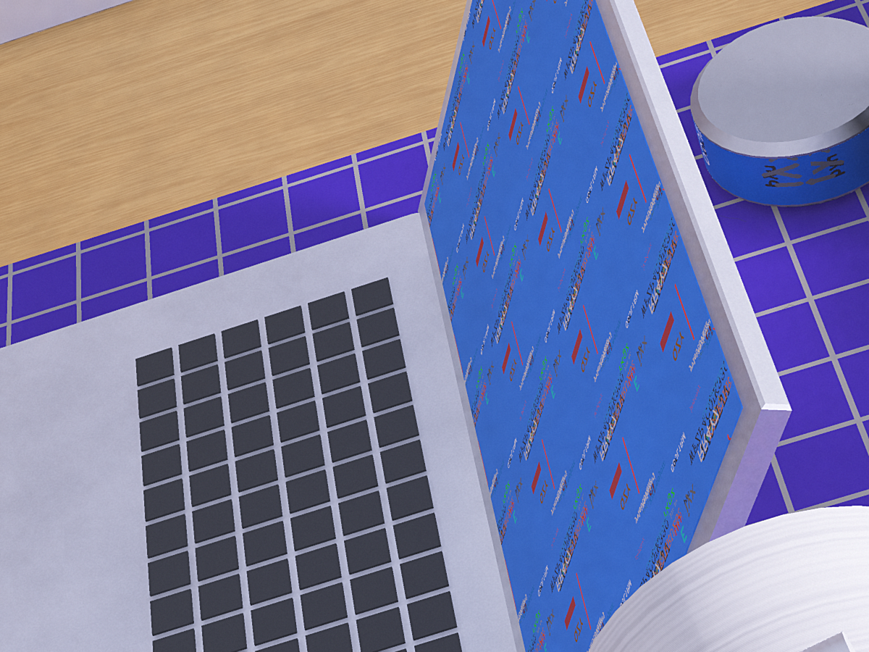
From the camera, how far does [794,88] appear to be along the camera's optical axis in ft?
2.78

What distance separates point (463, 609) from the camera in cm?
74.1

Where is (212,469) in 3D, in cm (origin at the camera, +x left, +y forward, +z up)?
(8.6, 82.4, -5.6)

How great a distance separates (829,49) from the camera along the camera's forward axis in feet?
2.82

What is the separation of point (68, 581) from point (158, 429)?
0.08m

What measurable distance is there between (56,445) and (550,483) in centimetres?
25.7

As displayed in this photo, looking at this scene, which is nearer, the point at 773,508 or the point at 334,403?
the point at 773,508

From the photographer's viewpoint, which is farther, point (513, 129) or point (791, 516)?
point (513, 129)

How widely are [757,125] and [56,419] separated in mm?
308

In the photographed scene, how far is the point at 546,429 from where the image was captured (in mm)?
698

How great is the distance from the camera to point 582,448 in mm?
658

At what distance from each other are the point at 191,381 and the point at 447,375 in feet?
0.36

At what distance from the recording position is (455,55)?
2.781 feet

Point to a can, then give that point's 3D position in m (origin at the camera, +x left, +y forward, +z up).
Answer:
(787, 112), at (-0.140, 0.839, 0.084)

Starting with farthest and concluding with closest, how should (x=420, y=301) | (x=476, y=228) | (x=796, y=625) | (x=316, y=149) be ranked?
(x=316, y=149) > (x=420, y=301) > (x=476, y=228) > (x=796, y=625)

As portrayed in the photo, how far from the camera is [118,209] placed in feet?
7.63

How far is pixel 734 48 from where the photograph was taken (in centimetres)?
87.6

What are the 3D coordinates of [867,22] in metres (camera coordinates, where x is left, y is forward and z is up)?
(-0.187, 0.919, 0.132)
